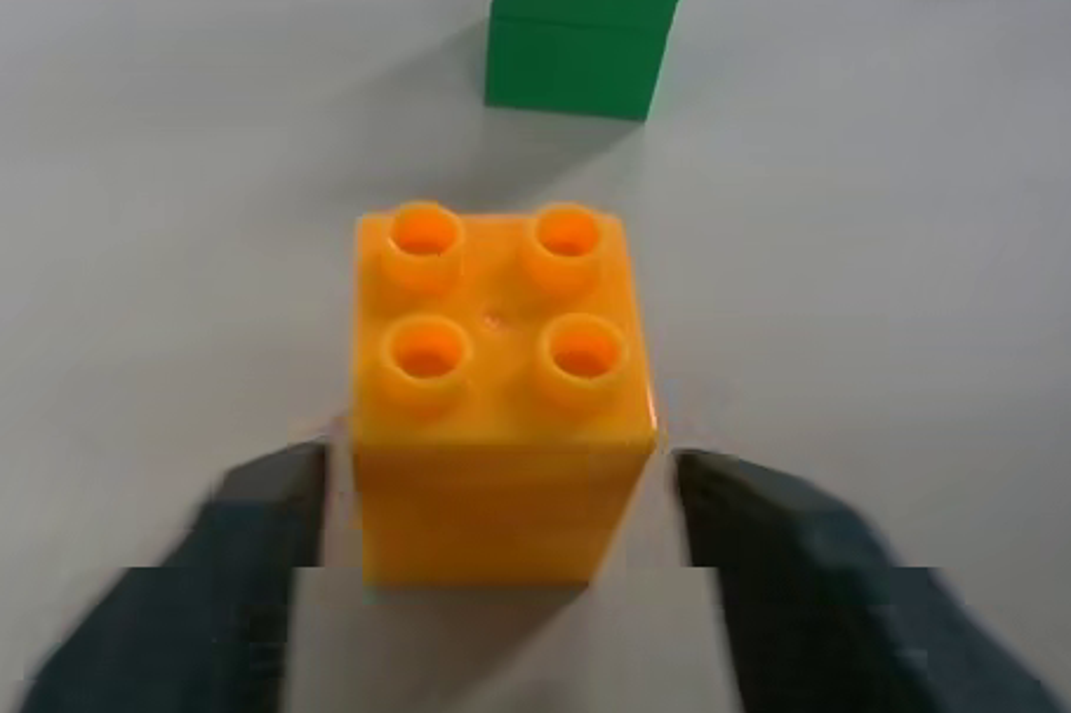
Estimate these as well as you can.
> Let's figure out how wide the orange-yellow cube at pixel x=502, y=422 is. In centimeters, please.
3.2 cm
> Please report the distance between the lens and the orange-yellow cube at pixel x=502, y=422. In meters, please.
0.098 m
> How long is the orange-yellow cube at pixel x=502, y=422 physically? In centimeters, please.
4.6 cm
